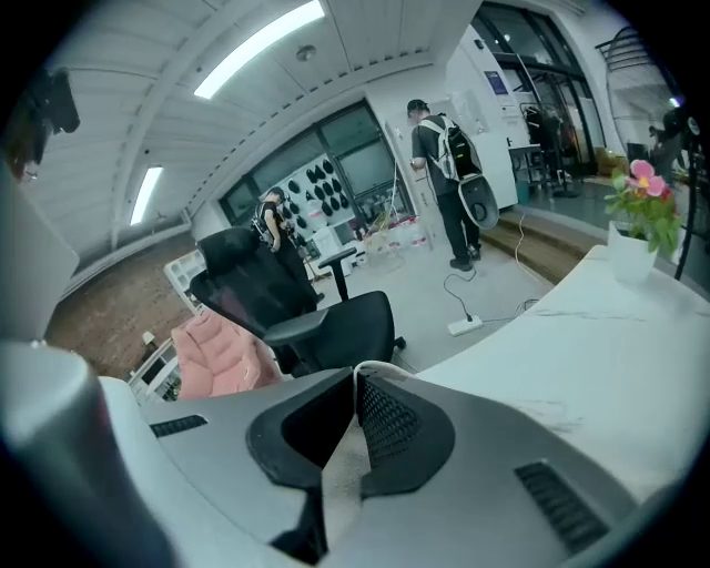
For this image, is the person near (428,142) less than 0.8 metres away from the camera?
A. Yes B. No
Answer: B
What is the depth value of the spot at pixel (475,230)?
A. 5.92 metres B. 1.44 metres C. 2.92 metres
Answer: B
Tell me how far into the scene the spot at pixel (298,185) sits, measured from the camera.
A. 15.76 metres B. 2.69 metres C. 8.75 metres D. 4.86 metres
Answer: B
